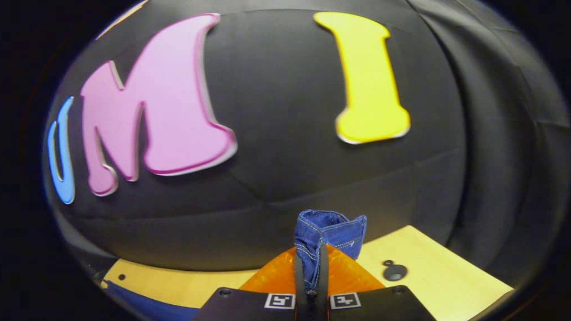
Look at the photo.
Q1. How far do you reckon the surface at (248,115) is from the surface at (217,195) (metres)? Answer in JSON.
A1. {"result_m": 0.219}

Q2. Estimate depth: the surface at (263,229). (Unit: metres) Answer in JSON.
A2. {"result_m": 0.439}

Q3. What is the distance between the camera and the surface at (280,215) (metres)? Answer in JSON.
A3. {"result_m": 0.439}

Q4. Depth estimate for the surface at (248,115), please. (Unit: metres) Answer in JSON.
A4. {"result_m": 0.375}

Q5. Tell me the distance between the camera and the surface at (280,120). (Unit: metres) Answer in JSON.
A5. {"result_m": 0.385}

